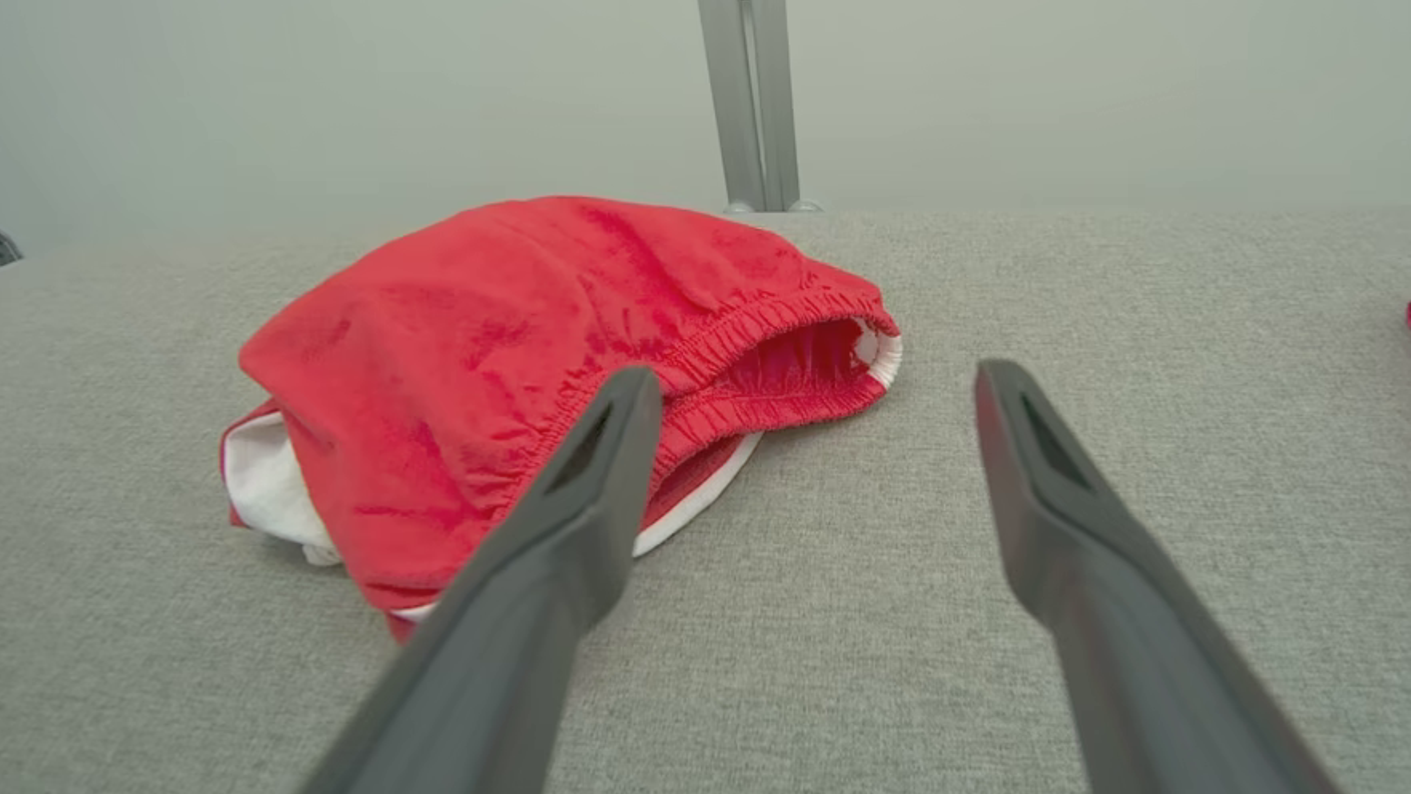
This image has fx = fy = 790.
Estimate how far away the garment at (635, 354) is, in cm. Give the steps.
True size: about 22.4 cm
Opposite edges: (227, 498), (858, 277)
Size in the image = sqrt((858 - 227)^2 + (498 - 277)^2) = 669 px
Depth = focal length * true size / size in the image = 790 * 22.4 / 669 = 26.5 cm
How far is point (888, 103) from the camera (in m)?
0.721
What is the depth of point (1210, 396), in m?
0.298
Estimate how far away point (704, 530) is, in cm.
26.2
